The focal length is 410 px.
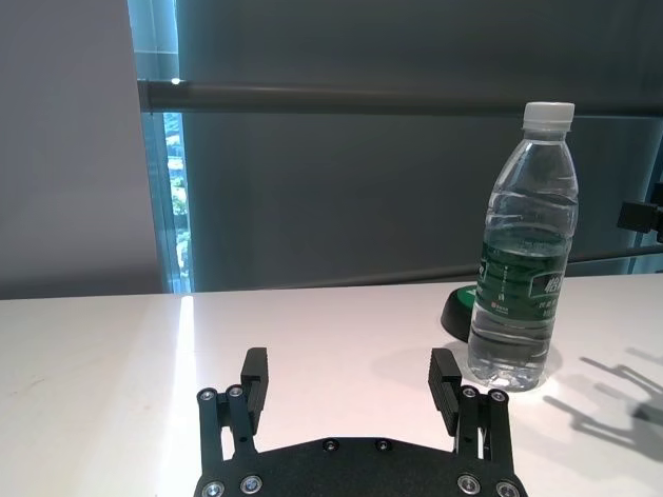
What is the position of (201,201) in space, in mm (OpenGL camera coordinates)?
(-290, 105, -919)

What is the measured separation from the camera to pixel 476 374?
1.191ft

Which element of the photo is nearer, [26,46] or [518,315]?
[518,315]

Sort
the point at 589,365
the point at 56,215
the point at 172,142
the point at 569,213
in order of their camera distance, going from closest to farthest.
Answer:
1. the point at 569,213
2. the point at 589,365
3. the point at 56,215
4. the point at 172,142

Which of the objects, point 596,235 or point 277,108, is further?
point 596,235

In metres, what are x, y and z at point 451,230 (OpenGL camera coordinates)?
(0.323, 0.050, -1.114)

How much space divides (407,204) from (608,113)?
0.471 meters

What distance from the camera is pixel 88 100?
453 mm

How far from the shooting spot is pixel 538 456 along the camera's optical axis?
0.935 ft

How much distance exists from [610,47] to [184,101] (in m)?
1.068

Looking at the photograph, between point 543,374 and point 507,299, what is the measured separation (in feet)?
0.332

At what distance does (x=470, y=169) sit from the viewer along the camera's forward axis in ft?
3.486

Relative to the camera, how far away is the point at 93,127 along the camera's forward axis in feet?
1.524

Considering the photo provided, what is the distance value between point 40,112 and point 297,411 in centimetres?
42.2

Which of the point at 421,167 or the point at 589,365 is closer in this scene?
the point at 589,365

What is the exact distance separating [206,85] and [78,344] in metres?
0.402

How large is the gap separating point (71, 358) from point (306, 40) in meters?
0.744

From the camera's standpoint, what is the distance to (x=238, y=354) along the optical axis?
0.387 meters

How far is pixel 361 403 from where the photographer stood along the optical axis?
33.0 centimetres

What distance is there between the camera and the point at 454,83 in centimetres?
97.4

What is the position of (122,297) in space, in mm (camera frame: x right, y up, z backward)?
(-249, -58, -487)

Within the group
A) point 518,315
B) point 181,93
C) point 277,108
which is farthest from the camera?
point 277,108

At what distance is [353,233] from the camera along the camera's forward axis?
104.3cm
